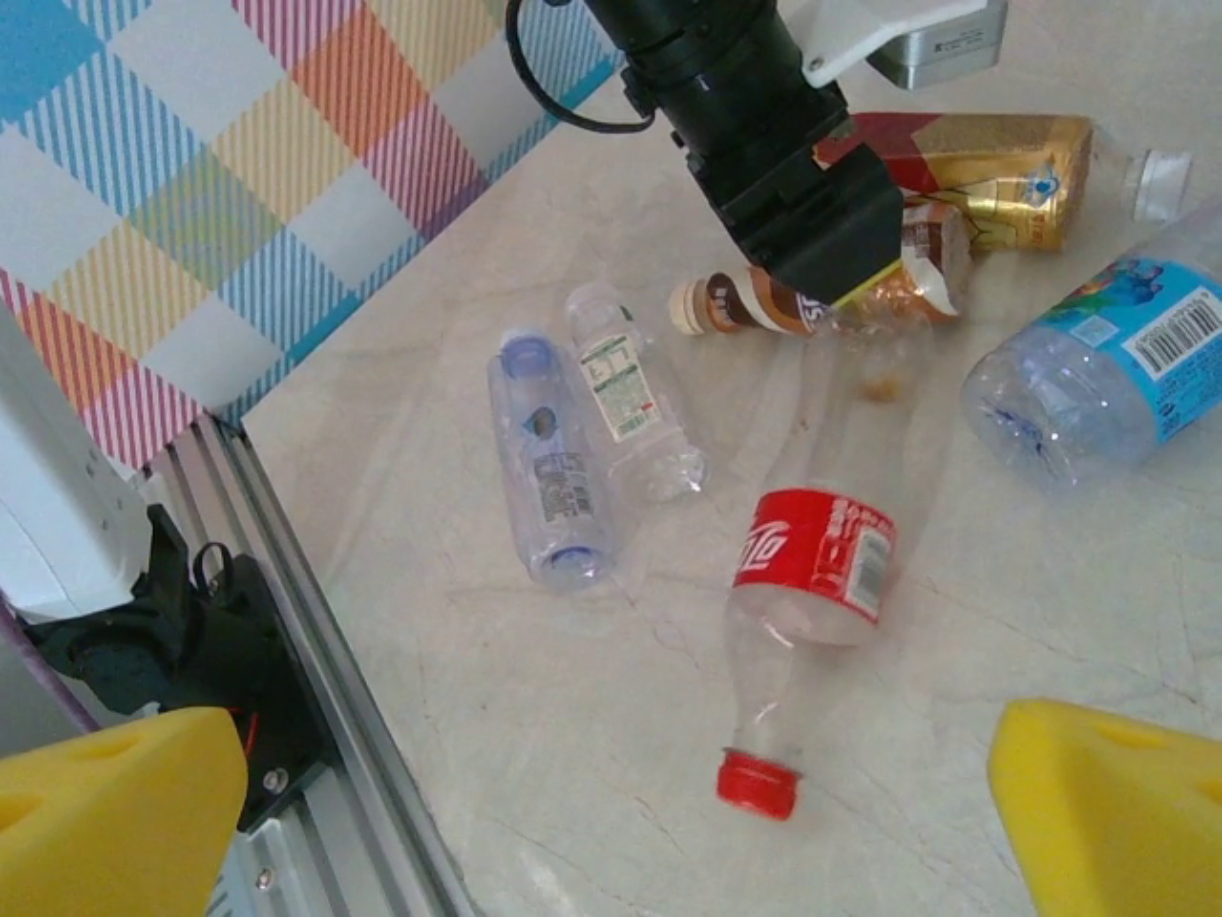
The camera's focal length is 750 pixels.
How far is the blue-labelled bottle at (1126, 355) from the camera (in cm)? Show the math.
Real size: about 6.9 cm
Edge pixels: (1077, 289), (1183, 431)
Size in pixels = sqrt((1183 - 1077)^2 + (431 - 289)^2) = 177 px
Depth = focal length * real size / size in pixels = 750 * 6.9 / 177 = 29.2 cm
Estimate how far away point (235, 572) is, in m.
0.540
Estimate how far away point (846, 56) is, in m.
0.282
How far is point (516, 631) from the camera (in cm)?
42.0
